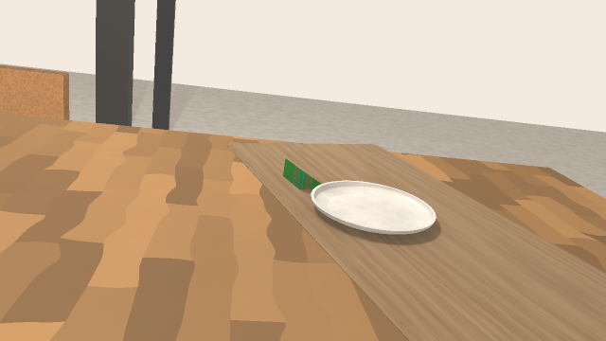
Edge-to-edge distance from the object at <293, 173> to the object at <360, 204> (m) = 0.013
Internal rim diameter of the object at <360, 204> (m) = 0.151
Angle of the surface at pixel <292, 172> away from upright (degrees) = 0
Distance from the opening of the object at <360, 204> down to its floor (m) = 0.011
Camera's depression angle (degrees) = 18
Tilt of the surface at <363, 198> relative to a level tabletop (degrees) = 1
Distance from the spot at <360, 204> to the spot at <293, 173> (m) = 0.106
